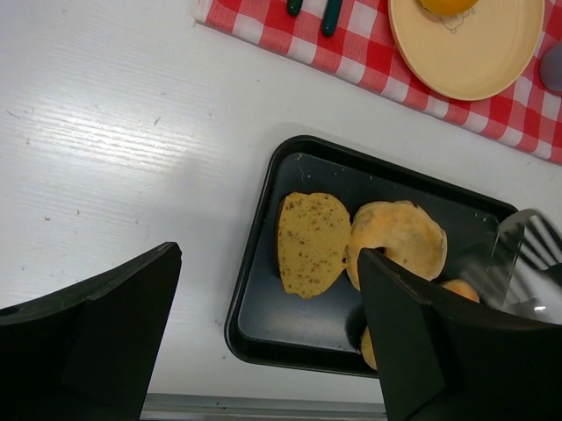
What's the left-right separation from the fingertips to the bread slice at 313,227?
Right: 37 millimetres.
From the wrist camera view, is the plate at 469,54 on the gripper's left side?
No.
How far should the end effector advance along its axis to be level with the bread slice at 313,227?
130 millimetres.
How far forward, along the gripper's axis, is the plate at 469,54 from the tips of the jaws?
309 millimetres.
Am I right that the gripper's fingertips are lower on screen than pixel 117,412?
No.
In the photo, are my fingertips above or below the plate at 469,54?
Below.
